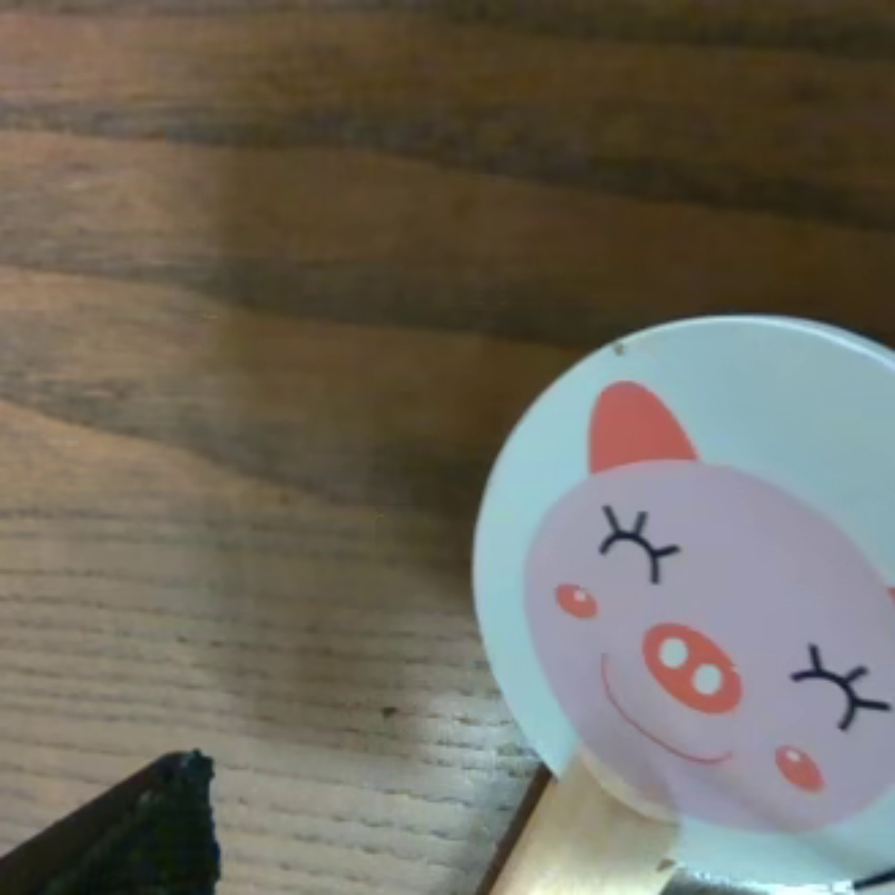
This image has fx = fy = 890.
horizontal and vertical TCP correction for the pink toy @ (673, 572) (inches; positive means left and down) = (-0.5, -1.4)
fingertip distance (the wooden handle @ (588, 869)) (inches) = 0.5
